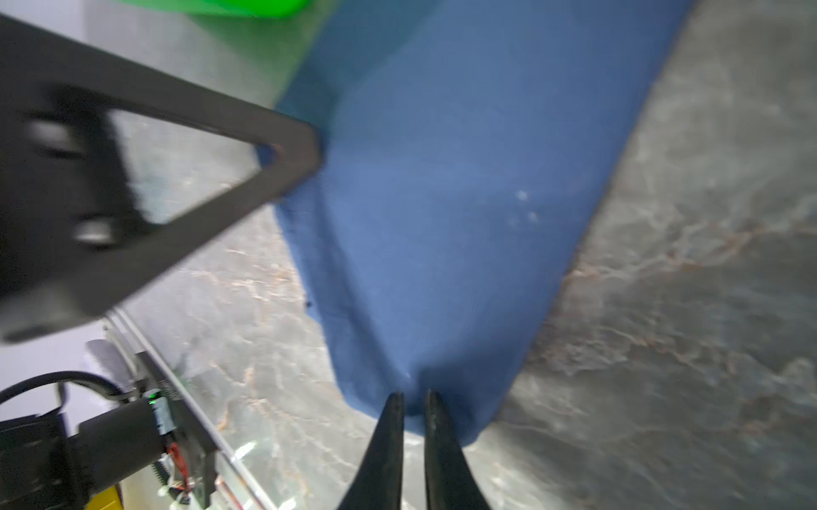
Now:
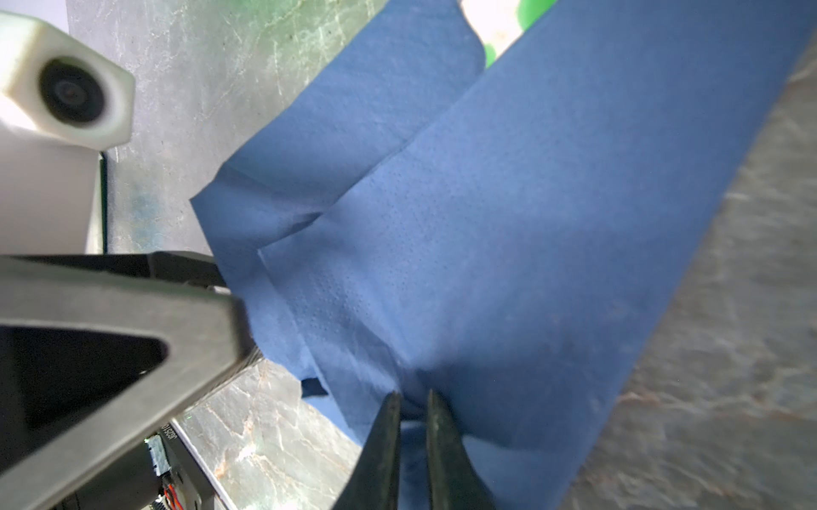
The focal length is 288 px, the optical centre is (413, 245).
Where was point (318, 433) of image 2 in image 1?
[315, 366]
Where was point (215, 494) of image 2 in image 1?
[217, 449]
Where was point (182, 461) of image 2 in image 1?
[186, 420]
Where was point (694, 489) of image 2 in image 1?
[624, 345]
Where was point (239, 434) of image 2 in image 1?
[240, 382]
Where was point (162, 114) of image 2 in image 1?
hidden
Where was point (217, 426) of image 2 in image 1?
[220, 379]
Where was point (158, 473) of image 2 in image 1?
[163, 432]
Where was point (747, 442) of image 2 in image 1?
[664, 295]
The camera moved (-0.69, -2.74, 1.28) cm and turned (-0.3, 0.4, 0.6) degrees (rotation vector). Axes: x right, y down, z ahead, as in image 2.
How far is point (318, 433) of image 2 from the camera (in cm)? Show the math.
In image 1: (315, 366)
Lens distortion: small, but non-square pixels can throw off triangulation
Depth by eye ≈ 14.4 cm
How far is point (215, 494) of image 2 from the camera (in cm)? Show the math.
In image 1: (217, 449)
Lens distortion: small, but non-square pixels can throw off triangulation
Depth by eye ≈ 24.6 cm
